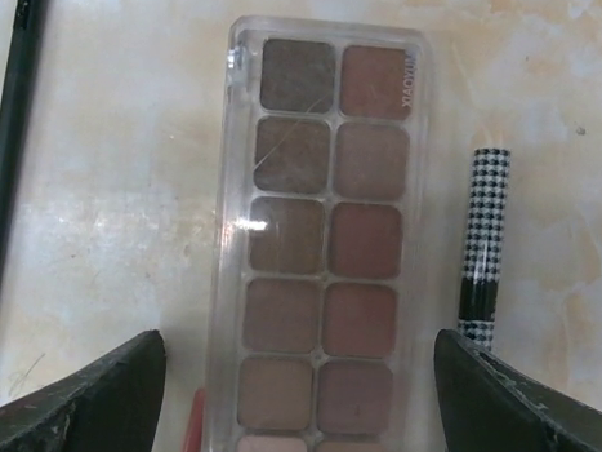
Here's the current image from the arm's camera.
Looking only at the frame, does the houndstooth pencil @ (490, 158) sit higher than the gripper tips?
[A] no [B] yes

B

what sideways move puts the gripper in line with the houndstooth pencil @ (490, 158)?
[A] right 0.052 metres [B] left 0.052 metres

A

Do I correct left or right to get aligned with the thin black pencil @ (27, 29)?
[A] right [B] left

B

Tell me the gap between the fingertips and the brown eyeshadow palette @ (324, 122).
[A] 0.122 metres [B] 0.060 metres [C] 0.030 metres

B

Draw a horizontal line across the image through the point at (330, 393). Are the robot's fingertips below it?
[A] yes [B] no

B

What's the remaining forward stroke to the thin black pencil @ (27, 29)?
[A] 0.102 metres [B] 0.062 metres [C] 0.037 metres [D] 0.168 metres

B

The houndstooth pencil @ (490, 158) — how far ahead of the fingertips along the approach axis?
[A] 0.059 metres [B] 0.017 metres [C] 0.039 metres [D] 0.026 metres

C

